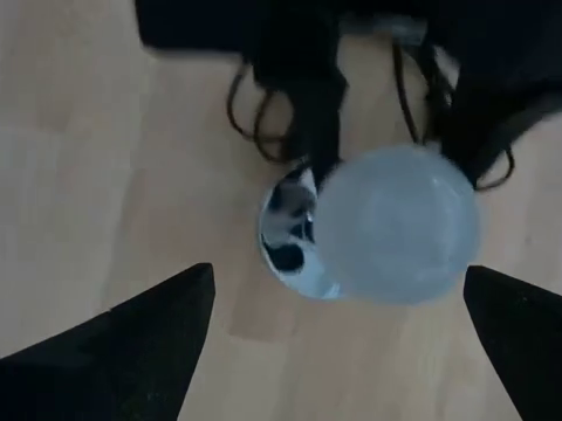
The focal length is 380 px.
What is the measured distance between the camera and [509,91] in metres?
0.130

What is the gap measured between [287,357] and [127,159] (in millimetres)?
170

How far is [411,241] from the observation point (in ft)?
0.395

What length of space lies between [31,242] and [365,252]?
211mm

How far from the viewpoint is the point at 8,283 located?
0.771 ft

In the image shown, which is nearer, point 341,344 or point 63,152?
point 63,152

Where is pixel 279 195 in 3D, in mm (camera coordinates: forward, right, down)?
(247, -1, -9)

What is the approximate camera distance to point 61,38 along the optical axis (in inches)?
9.28

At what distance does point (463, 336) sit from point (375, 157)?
0.756 ft

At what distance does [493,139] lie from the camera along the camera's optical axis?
0.139 m

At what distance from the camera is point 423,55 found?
0.901ft

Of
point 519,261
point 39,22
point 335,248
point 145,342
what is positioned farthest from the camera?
point 519,261

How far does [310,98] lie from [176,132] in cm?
15.2

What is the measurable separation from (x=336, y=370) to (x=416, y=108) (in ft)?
0.660

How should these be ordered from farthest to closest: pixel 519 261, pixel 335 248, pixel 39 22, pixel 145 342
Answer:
pixel 519 261 → pixel 39 22 → pixel 335 248 → pixel 145 342

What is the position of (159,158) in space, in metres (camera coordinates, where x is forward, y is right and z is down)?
(0.248, -0.077, -0.033)

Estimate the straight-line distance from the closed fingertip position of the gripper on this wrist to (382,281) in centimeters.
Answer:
2.4

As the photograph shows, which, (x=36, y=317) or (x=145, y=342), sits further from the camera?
(x=36, y=317)

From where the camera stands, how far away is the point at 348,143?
0.885 ft

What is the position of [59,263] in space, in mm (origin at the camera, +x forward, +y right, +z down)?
(239, -136, 33)

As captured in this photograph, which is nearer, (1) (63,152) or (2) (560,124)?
(1) (63,152)

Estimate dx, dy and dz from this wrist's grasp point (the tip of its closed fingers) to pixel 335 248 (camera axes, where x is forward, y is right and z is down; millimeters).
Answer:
(21, 3, -6)

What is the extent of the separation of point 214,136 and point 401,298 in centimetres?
17.2

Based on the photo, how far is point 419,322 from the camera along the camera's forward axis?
284mm

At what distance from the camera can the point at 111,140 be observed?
0.243 meters

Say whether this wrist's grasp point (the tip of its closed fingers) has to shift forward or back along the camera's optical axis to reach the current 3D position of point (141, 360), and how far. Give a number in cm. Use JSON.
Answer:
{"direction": "back", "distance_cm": 3.7}

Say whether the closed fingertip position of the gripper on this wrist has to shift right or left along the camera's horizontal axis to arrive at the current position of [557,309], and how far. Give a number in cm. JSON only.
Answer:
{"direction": "right", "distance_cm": 3.9}
